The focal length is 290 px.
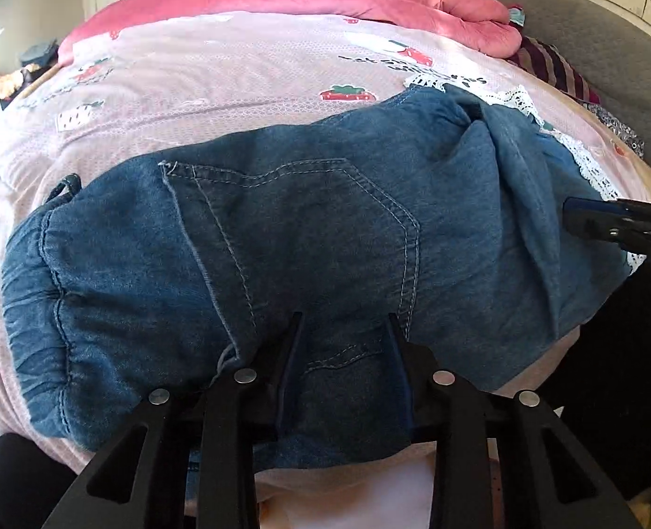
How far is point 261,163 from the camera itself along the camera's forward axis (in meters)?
0.104

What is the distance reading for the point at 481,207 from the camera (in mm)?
117

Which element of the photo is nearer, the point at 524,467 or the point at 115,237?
the point at 524,467

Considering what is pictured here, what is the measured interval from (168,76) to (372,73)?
226 mm

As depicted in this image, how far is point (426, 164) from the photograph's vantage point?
0.127 m

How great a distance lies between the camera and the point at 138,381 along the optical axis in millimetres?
66

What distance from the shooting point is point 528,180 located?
0.453 ft

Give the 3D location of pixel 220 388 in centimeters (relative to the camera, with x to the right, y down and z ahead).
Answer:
(-2.8, 3.2, 6.7)

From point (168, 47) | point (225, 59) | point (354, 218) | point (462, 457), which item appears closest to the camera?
point (462, 457)

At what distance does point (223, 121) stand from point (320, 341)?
0.164 metres

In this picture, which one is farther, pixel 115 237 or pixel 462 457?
pixel 115 237

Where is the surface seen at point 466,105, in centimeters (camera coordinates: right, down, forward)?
(10.2, -11.6, 17.0)

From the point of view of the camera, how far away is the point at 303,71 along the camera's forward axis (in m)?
0.247

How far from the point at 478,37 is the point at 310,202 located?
1.071 metres

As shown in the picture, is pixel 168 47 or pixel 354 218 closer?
pixel 354 218

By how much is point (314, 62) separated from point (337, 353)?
314 mm

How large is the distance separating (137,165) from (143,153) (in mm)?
69

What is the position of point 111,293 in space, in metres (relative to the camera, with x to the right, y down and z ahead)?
(-0.068, 0.010, 0.073)

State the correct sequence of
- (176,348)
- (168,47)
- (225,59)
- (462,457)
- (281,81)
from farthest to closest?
(168,47), (225,59), (281,81), (176,348), (462,457)

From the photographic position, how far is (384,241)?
0.100 metres

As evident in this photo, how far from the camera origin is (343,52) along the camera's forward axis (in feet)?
1.000

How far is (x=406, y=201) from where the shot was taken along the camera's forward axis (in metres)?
0.111

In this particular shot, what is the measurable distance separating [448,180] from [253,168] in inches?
3.44
